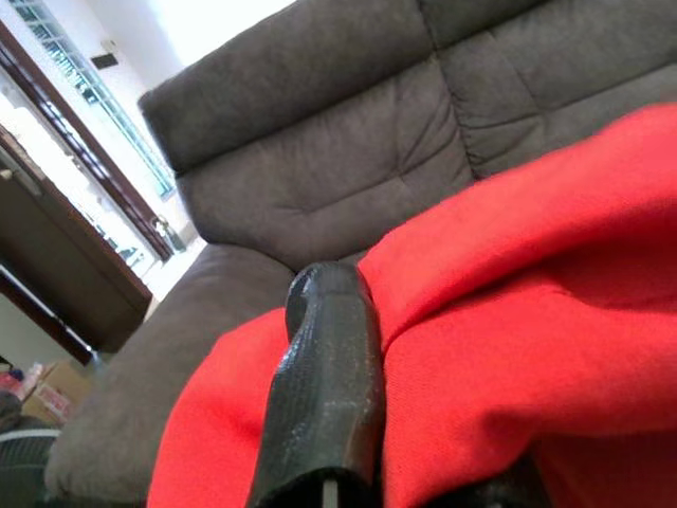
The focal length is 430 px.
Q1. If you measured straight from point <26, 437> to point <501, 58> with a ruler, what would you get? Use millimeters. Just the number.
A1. 1199

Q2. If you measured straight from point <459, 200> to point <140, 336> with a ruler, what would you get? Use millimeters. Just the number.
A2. 837

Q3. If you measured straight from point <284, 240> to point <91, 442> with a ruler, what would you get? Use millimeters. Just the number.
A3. 533

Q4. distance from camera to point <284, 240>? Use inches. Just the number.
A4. 39.0

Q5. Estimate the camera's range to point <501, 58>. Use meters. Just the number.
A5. 0.824

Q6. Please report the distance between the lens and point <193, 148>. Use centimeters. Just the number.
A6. 100.3

